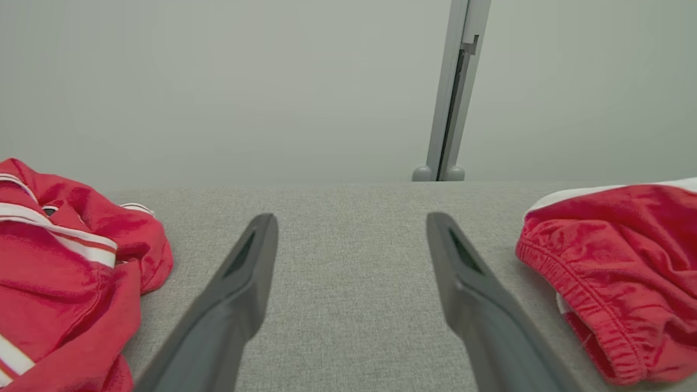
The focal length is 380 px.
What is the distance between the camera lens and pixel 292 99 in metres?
0.710

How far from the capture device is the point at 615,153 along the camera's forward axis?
0.822 metres

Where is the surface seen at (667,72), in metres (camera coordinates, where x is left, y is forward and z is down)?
(-0.659, 0.734, -0.256)

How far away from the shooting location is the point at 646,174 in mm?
824

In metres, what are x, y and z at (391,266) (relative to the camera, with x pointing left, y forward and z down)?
(-0.035, 0.305, 0.058)

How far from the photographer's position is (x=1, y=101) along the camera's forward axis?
0.662 metres

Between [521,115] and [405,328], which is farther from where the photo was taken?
[521,115]

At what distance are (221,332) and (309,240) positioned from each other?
0.881 ft

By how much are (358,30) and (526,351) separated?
67.7 cm

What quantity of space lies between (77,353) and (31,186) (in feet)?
0.528

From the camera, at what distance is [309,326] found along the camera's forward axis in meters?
0.252

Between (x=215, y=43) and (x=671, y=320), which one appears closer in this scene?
(x=671, y=320)

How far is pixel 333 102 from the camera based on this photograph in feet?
2.359

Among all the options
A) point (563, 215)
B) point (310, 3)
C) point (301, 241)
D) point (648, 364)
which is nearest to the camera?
point (648, 364)

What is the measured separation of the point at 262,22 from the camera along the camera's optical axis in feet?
2.106

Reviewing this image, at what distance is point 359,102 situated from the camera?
2.380 feet

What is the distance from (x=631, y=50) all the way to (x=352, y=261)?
764 millimetres

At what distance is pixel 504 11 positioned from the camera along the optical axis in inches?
26.12

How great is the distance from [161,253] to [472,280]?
27.1 cm

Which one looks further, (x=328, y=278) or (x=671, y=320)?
(x=328, y=278)

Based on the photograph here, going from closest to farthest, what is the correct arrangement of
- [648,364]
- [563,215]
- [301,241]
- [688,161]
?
[648,364] < [563,215] < [301,241] < [688,161]

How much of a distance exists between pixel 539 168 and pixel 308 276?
0.718 metres

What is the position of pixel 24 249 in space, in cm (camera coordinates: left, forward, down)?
(20.2, 23.6, 3.4)
